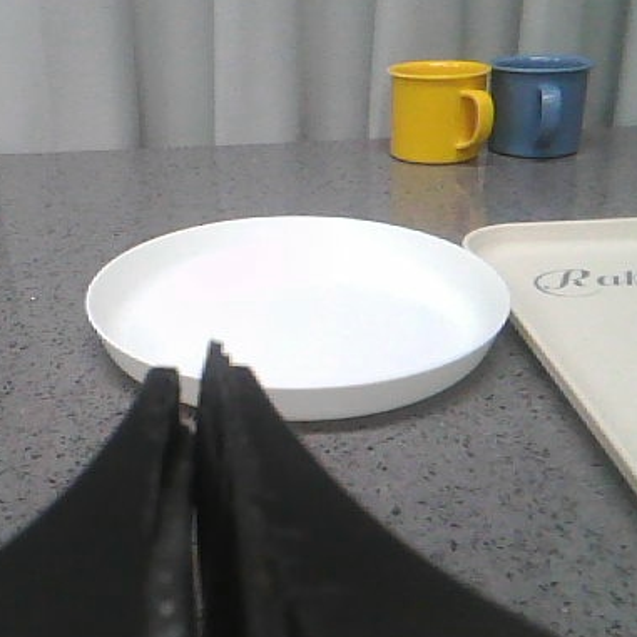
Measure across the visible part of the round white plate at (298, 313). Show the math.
Real span: about 17.2 cm
Edge pixels: (87, 318), (507, 318)
Span in pixels = 507 - 87 = 420 px
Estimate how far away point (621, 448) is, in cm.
25.5
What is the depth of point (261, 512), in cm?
7.7
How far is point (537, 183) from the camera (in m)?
0.57
